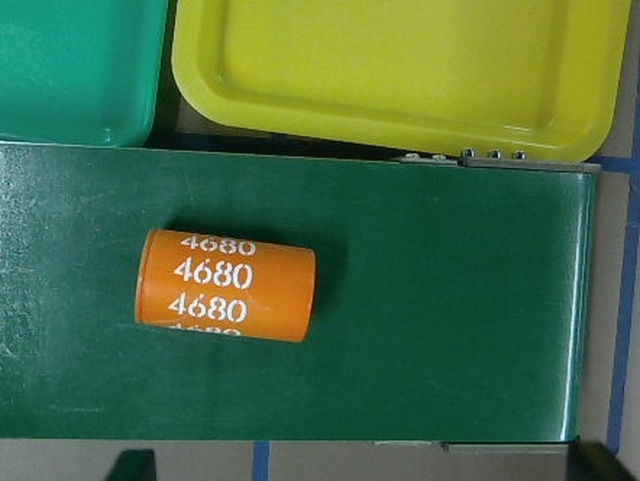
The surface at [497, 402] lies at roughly 14.5in from the camera.
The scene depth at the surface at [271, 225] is 13.7in.
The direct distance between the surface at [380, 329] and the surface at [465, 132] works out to 5.2in.
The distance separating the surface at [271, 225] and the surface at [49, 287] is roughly 4.5in.
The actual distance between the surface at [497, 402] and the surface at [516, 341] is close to 1.4in.
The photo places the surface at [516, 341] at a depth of 14.4in.
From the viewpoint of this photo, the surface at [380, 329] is 14.1in away.
